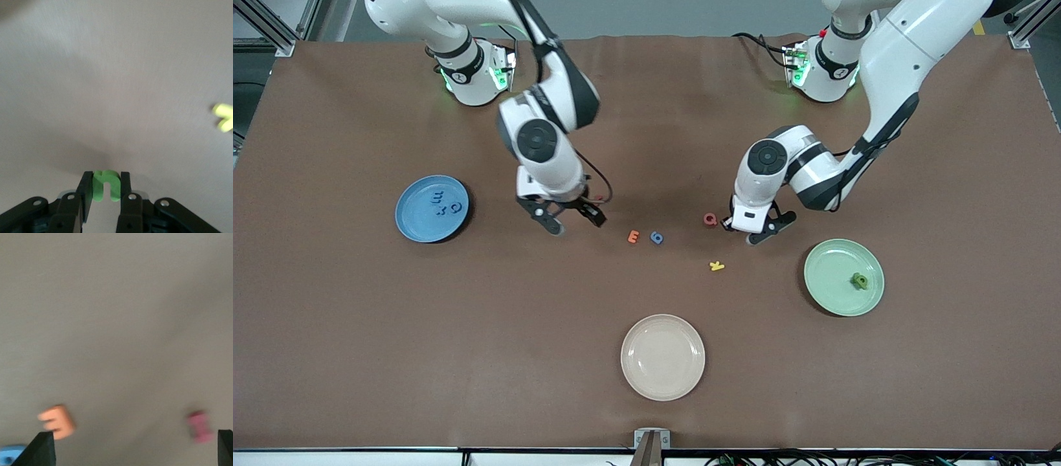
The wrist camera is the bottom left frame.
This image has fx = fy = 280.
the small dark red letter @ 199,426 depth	281 mm
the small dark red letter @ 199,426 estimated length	33 mm
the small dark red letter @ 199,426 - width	22 mm
